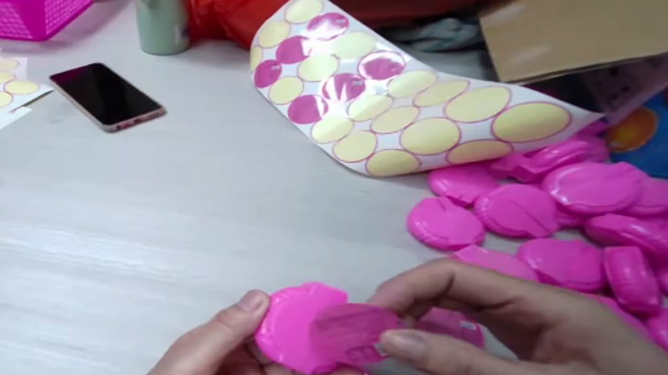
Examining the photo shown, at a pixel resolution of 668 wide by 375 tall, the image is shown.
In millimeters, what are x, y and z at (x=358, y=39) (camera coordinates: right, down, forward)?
(19, -201, 452)

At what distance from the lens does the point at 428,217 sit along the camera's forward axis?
375 millimetres

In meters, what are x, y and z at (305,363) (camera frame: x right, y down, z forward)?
(-0.014, 0.112, 0.198)

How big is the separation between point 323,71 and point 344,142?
0.110 m

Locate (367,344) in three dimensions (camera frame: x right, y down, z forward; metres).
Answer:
(0.013, 0.093, 0.195)

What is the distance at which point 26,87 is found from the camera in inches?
14.87

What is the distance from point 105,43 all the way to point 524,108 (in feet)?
1.607

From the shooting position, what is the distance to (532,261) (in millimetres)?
373

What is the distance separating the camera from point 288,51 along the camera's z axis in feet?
1.515

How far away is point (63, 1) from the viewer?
472 millimetres

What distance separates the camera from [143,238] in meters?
0.295

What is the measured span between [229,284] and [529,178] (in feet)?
0.919

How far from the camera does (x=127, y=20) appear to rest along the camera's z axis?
21.72 inches

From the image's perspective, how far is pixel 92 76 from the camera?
42.2 cm

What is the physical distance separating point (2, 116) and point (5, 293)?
0.268m

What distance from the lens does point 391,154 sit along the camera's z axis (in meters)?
0.395
